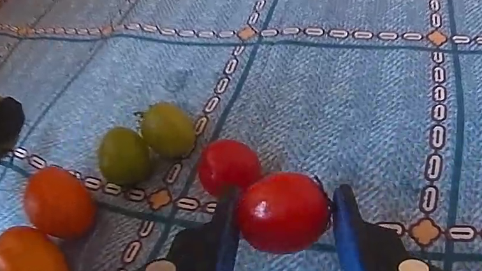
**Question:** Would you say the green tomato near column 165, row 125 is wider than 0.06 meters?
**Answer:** no

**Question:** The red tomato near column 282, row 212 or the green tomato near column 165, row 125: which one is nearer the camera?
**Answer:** The red tomato is nearer the lens.

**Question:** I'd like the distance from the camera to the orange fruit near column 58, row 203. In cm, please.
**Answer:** Depth: 16.0 centimeters.

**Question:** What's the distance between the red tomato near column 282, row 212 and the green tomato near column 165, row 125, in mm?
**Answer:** About 106 millimeters.

